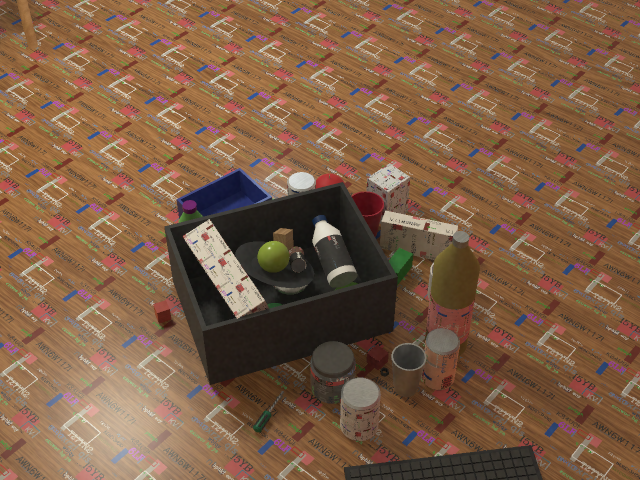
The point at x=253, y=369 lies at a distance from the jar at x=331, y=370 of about 19 centimeters.
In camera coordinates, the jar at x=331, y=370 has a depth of 185 centimeters.
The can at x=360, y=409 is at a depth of 178 centimeters.
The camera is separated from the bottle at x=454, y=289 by 184 centimeters.
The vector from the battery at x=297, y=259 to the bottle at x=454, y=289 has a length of 34 centimeters.
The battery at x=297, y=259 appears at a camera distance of 199 centimeters.
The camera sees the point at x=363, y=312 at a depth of 196 centimeters.
